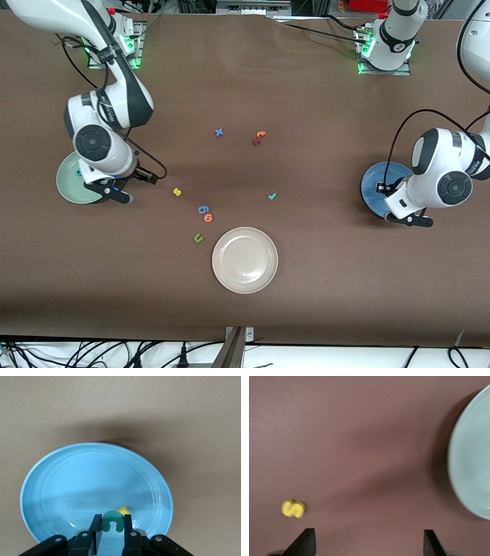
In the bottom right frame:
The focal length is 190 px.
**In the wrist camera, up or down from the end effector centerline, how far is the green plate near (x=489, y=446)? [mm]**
Up by 76 mm.

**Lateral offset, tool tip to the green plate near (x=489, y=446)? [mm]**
Right by 159 mm.

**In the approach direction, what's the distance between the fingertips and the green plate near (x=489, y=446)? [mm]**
About 103 mm.

